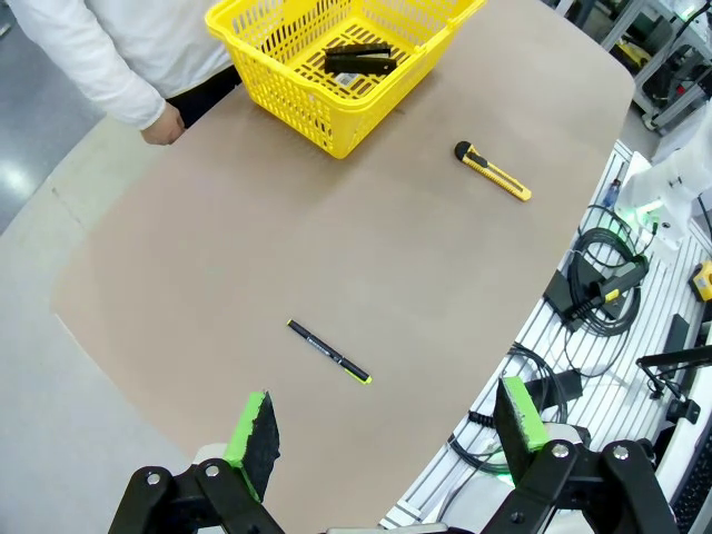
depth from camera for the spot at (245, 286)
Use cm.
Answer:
53 cm
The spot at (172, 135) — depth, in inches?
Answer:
25 in
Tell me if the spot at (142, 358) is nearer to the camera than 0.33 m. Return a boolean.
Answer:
false
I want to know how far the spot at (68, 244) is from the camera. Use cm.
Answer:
140 cm
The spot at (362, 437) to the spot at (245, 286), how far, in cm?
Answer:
26 cm
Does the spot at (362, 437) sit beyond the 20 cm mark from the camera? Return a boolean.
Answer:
true
